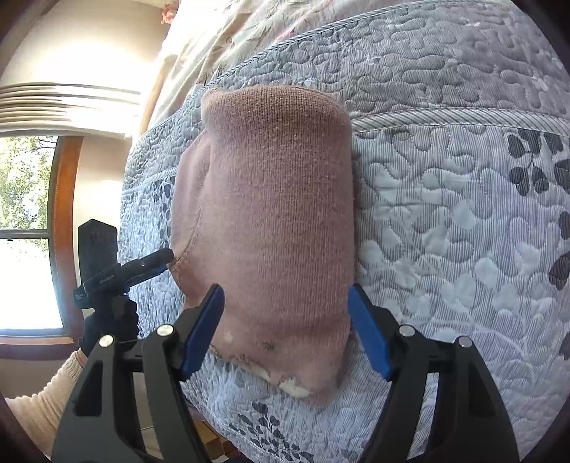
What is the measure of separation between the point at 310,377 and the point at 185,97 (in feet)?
1.763

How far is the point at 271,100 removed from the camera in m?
0.120

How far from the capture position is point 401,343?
6.7 centimetres

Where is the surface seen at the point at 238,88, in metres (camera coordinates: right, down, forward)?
(-0.070, -0.216, 0.268)

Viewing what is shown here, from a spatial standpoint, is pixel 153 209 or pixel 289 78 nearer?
pixel 289 78

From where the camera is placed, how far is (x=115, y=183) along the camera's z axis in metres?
1.007

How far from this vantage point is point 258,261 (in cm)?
14.9

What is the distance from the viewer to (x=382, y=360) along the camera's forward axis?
0.065 meters

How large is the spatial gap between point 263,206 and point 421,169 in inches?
4.92

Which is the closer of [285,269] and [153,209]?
[285,269]

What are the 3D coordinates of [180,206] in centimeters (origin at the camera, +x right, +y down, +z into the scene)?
(-13.5, -3.6, 25.8)

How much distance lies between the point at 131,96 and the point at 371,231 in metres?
1.474

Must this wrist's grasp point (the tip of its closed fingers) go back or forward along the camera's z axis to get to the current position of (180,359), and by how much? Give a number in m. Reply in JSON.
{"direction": "back", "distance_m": 0.067}

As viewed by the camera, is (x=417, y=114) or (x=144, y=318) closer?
(x=417, y=114)

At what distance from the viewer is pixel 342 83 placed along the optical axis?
184mm

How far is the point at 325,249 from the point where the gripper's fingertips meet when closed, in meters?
0.038

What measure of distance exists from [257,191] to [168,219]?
12.49 inches

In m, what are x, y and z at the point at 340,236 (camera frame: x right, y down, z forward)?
(0.037, 0.002, 0.145)

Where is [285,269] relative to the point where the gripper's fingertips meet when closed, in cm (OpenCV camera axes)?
(-0.1, -1.3, 1.4)

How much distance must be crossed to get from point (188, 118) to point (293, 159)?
1.055ft

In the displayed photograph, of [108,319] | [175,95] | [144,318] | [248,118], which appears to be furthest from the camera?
[144,318]

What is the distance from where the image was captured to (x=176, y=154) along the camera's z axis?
363mm

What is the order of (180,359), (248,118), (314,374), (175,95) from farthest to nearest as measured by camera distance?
(175,95) > (314,374) > (248,118) > (180,359)

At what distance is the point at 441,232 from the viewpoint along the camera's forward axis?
0.436ft

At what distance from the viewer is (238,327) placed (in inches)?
7.01

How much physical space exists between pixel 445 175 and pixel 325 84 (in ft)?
0.523

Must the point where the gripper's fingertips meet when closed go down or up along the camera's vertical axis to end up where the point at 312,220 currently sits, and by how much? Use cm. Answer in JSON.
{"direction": "up", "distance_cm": 4.5}
